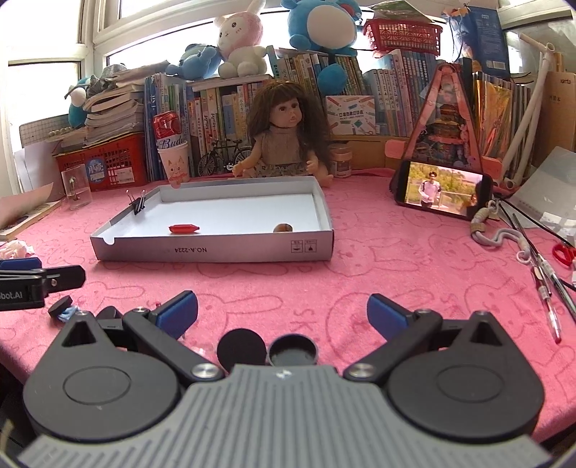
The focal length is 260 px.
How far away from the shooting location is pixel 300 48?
571 mm

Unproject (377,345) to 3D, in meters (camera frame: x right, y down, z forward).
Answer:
(0.068, 0.085, 0.175)

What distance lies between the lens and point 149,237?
273 millimetres

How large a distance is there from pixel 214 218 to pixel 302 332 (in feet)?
0.840

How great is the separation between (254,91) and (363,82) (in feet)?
0.918

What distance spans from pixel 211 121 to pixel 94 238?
18.62 inches

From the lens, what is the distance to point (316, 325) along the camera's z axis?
0.200 metres

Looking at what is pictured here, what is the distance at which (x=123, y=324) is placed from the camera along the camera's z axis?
75 mm

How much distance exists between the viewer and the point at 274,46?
1.890 ft

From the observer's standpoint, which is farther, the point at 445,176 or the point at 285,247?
the point at 445,176

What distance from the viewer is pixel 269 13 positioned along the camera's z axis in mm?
632

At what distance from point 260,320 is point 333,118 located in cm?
52.5

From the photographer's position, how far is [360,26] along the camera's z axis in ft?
1.945

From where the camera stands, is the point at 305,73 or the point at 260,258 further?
the point at 305,73

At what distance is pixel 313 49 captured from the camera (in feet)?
1.913

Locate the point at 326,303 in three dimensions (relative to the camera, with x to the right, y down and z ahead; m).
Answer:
(0.036, 0.063, 0.224)

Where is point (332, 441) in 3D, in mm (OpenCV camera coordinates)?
(8, 37, 35)

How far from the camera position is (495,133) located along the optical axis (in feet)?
1.598

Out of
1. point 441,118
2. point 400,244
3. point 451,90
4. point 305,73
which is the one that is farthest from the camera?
point 305,73

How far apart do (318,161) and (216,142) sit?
28.7cm

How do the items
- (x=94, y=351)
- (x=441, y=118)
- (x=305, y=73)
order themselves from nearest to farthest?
(x=94, y=351), (x=441, y=118), (x=305, y=73)

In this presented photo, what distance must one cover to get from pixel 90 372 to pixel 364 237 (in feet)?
1.053

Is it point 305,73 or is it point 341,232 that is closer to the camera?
point 341,232
